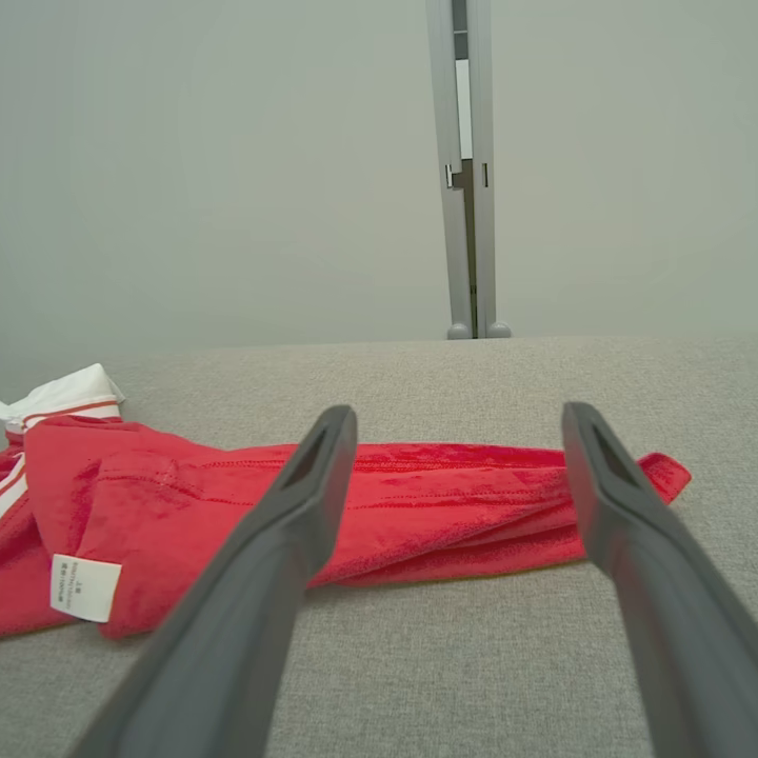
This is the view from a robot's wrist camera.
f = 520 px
With the gripper at the image centre, which of its sides is less likely to bump the garment at x=101, y=491, right or left? -> right
Which image half, right or left, should the arm drop a lid in so it shares a side with the garment at x=101, y=491? -> left
